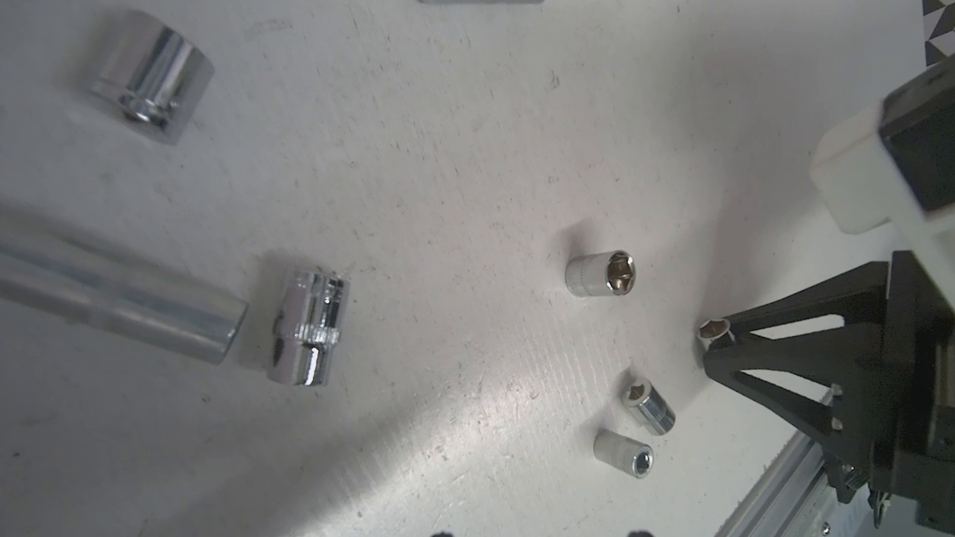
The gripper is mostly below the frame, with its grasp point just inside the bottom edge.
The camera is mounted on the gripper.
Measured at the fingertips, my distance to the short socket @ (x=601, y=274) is 9.0 cm.
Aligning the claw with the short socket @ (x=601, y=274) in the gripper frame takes 3.4 cm to the right and 2.9 cm up.
